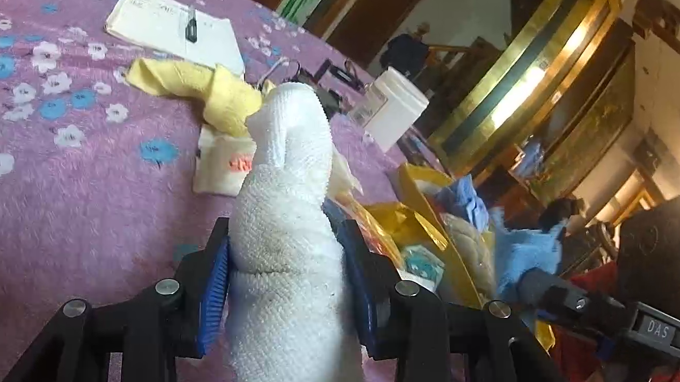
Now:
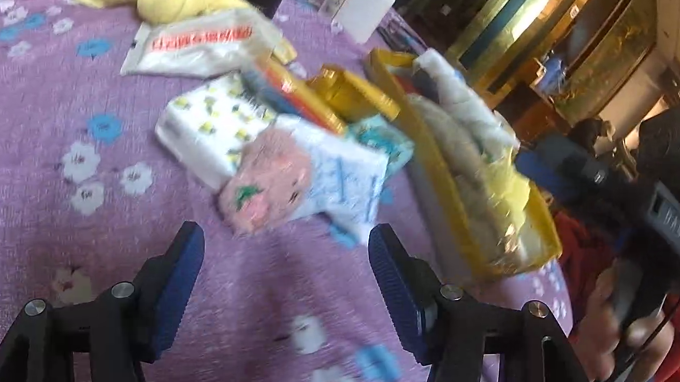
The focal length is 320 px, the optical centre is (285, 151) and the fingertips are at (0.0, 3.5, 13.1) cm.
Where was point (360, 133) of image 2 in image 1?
[406, 258]
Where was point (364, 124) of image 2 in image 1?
[409, 249]
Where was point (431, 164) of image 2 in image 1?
[462, 284]
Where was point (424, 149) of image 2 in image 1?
[456, 270]
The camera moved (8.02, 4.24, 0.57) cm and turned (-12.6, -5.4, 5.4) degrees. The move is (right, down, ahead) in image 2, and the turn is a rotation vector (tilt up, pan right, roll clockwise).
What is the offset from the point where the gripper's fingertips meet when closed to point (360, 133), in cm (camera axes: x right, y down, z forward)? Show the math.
Match in image 1: (406, 258)
Lens distortion: too large to triangulate
Estimated depth ≈ 26.1 cm
Right of the camera = (x - centre x) * depth / focal length = (360 - 285) * 26.1 / 320 = 6.1 cm
Down from the camera = (y - centre y) * depth / focal length = (133 - 151) * 26.1 / 320 = -1.5 cm
Offset = (right, down, depth) - fingertips = (6.1, -1.5, 26.1) - (0.0, 3.5, 13.1) = (6.1, -5.0, 13.0) cm
Between the fingers? no
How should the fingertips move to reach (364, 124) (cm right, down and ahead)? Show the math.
Match in image 1: (409, 249)
Lens distortion: too large to triangulate
Estimated depth ≈ 27.2 cm
Right of the camera ≈ 6.9 cm
Down from the camera ≈ -2.4 cm
Offset = (right, down, depth) - fingertips = (6.9, -2.4, 27.2) - (0.0, 3.5, 13.1) = (6.9, -5.9, 14.1) cm
Between the fingers? no
